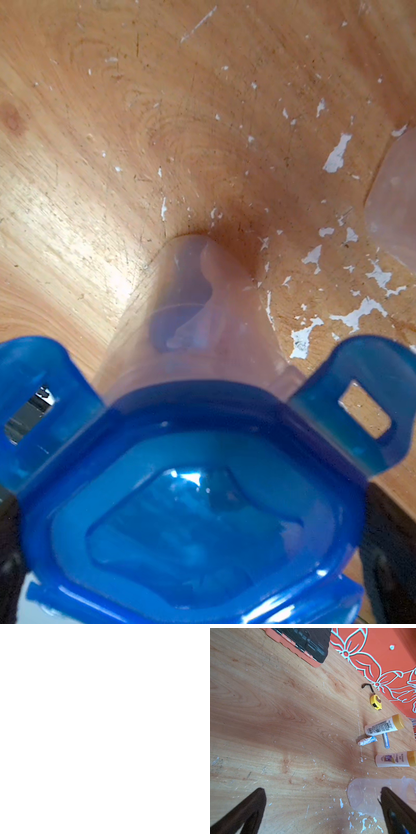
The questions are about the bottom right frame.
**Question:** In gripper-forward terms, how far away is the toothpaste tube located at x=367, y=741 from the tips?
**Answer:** about 261 mm

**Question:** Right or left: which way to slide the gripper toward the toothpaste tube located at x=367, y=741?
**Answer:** right

